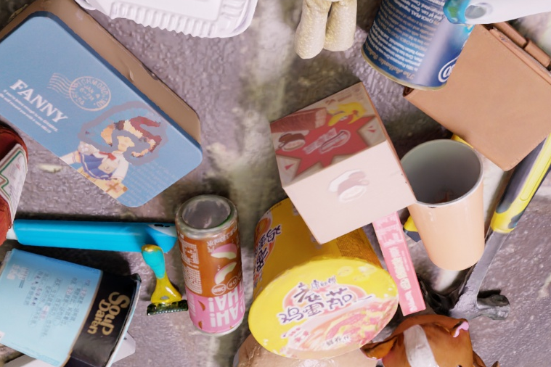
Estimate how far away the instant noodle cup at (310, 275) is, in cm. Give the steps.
Edge pixels: (288, 199), (288, 357)
Physical span across the view: about 15.3 cm
Span in the image = 357 - 199 = 158 px
Focal length: about 670 px
Depth = focal length * physical span / span in the image = 670 * 15.3 / 158 = 64.9 cm
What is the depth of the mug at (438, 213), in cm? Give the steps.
Edge pixels: (439, 139), (455, 271)
Physical span across the view: about 12.7 cm
Span in the image = sqrt((455 - 439)^2 + (271 - 139)^2) = 133 px
Depth = focal length * physical span / span in the image = 670 * 12.7 / 133 = 64.0 cm
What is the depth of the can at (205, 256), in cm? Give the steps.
Edge pixels: (204, 194), (216, 335)
Physical span across the view: about 13.9 cm
Span in the image = sqrt((216 - 204)^2 + (335 - 194)^2) = 142 px
Depth = focal length * physical span / span in the image = 670 * 13.9 / 142 = 65.6 cm
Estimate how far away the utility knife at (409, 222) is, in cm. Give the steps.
Edge pixels: (463, 138), (408, 237)
Physical span across the view: about 11.3 cm
Span in the image = sqrt((463 - 408)^2 + (237 - 138)^2) = 113 px
Depth = focal length * physical span / span in the image = 670 * 11.3 / 113 = 67.0 cm
